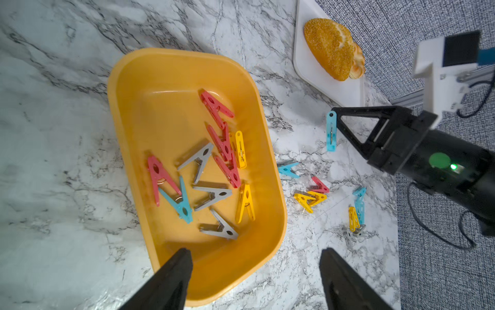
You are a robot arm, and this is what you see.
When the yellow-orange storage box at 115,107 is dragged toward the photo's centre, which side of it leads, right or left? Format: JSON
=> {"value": "right"}
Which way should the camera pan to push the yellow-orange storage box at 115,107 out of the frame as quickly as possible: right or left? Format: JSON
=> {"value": "right"}
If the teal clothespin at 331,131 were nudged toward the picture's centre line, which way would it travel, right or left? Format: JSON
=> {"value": "left"}
